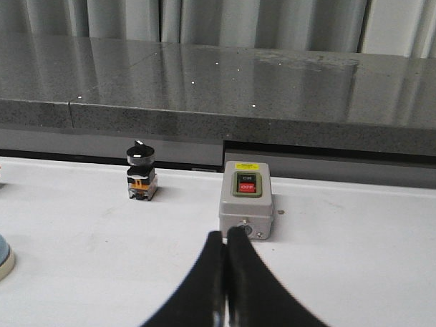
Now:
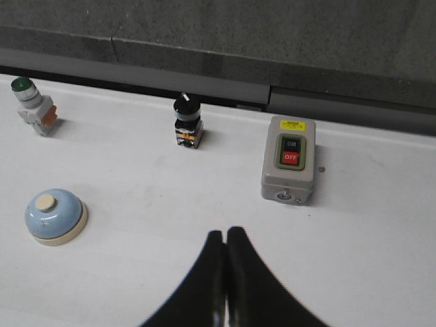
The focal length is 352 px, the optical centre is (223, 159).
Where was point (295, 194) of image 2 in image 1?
[256, 226]
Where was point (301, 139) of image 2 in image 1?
[256, 174]
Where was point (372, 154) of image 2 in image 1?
[329, 200]
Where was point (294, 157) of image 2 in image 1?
[251, 186]
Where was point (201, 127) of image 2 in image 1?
[155, 179]
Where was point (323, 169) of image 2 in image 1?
[282, 211]
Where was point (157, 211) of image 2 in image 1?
[101, 255]
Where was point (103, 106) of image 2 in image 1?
[52, 172]
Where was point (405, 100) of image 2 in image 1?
[348, 146]
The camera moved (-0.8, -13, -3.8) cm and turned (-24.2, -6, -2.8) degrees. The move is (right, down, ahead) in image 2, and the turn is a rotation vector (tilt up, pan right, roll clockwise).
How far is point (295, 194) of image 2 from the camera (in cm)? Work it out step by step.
Match in image 1: (256, 226)
Lens distortion: small
Corrected for the turn = (256, 226) rotated by (24.2, 6, 2.8) degrees = (295, 77)
Shift in y = 77 − 194 = -117 px
Pixels from centre = 77 − 159 = -82 px
Depth = (focal length × move down − pixels from centre × move ahead) / shift = (352 × (-13) − (-82) × (-3.8)) / (-117) = (-4576 − 311.6) / (-117) = -4887.6 / (-117) = 41.8 cm
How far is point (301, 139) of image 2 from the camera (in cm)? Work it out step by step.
Match in image 1: (256, 174)
Lens distortion: small
Corrected for the turn = (256, 174) rotated by (24.2, 6, 2.8) degrees = (301, 20)
Shift in y = 20 − 139 = -119 px
Pixels from centre = 20 − 159 = -139 px
Depth = (focal length × move down − pixels from centre × move ahead) / shift = (352 × (-13) − (-139) × (-3.8)) / (-119) = (-4576 − 528.2) / (-119) = -5104.2 / (-119) = 42.9 cm
